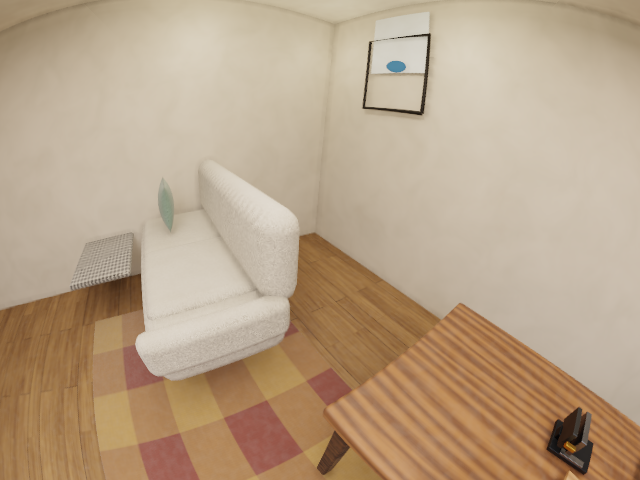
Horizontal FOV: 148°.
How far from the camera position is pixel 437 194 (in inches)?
70.45

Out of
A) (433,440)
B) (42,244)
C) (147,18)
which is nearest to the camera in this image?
(433,440)

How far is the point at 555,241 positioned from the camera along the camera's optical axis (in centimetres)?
108.2

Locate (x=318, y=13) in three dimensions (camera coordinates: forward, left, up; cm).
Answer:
(184.0, 1.6, 238.4)

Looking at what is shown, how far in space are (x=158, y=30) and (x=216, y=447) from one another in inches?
117.74

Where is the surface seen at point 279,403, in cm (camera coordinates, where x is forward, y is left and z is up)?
(120.8, 23.5, -94.7)

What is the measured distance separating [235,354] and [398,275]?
1.68 m

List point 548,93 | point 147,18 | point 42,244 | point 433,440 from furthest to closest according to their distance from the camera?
point 42,244 → point 147,18 → point 548,93 → point 433,440

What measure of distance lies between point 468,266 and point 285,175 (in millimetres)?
2060

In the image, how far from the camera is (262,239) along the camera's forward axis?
1029mm

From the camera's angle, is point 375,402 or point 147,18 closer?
point 375,402

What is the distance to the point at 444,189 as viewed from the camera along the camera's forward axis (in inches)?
68.04

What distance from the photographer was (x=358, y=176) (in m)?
2.46

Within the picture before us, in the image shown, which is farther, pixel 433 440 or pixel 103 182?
pixel 103 182

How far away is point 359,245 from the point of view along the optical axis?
2.67 metres

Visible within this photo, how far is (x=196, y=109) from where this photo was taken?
181.7 cm

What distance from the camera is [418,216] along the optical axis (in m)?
1.98

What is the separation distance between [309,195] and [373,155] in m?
1.04

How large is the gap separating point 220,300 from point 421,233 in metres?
1.64

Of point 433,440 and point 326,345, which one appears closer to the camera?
point 433,440

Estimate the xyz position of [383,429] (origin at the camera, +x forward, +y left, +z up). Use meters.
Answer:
(0.493, -0.163, -0.487)

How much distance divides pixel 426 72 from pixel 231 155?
190.0cm

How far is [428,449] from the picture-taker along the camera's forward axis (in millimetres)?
427
